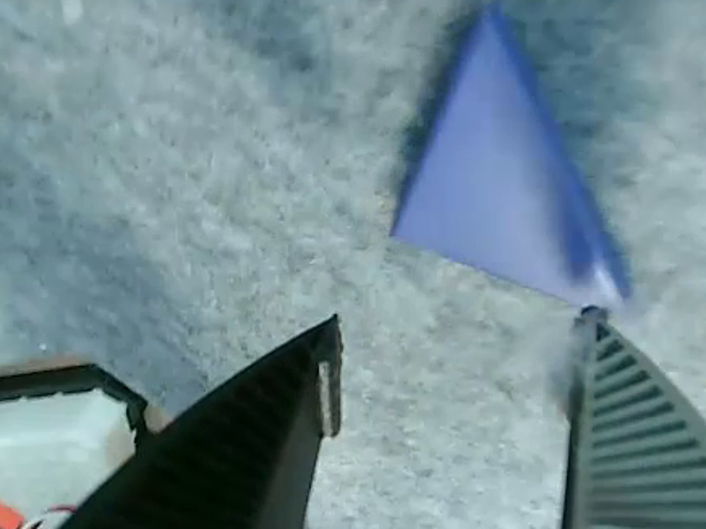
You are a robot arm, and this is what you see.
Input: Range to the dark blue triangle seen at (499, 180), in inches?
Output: 4.8 inches
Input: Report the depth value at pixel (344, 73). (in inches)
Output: 4.9 inches
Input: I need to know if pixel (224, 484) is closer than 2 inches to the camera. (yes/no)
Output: No
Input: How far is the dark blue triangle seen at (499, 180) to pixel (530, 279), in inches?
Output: 0.9 inches
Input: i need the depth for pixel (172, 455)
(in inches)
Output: 3.8 inches
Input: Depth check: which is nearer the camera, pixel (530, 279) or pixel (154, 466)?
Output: Pixel (154, 466)
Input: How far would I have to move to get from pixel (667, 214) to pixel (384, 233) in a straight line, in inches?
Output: 2.1 inches
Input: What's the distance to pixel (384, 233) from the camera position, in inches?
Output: 5.7 inches
